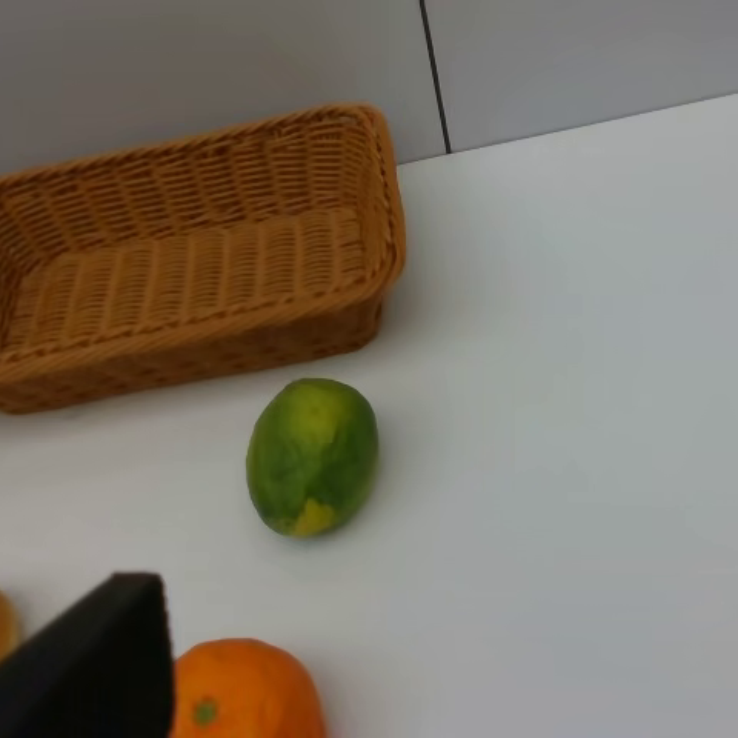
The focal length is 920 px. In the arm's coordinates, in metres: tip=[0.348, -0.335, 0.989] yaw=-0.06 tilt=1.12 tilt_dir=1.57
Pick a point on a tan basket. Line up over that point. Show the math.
Tan basket: at (180, 351)
Going straight down, the gripper lands: below the picture
Offset right in the picture: about -0.188 m
Offset up in the picture: about 0.300 m
Picture right, in the arm's axes = (cos(yaw), sin(yaw)) = (cos(-0.06), sin(-0.06)) = (0.998, -0.060)
Picture up, in the arm's axes = (-sin(yaw), cos(yaw)) = (0.060, 0.998)
Move = offset right * picture right + offset up * picture up = -0.188 * (0.998, -0.060) + 0.300 * (0.060, 0.998) = (-0.170, 0.311) m
New position = tip + move = (0.348, -0.335) + (-0.170, 0.311) = (0.178, -0.024) m
Distance to move = sqrt((-0.170)^2 + 0.311^2) = 0.354 m
Lined up before moving (within 0.02 m)? 0.354 >= 0.02, so no
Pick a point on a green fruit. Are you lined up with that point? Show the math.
Green fruit: at (314, 455)
Going straight down, the gripper lands: below the picture
Offset right in the picture: about -0.098 m
Offset up in the picture: about 0.205 m
Picture right, in the arm's axes = (cos(yaw), sin(yaw)) = (cos(-0.06), sin(-0.06)) = (0.998, -0.060)
Picture up, in the arm's axes = (-sin(yaw), cos(yaw)) = (0.060, 0.998)
Move = offset right * picture right + offset up * picture up = -0.098 * (0.998, -0.060) + 0.205 * (0.060, 0.998) = (-0.086, 0.210) m
New position = tip + move = (0.348, -0.335) + (-0.086, 0.210) = (0.262, -0.125) m
Distance to move = sqrt((-0.086)^2 + 0.210^2) = 0.227 m
Lined up (within 0.02 m)? 0.227 >= 0.02, so no
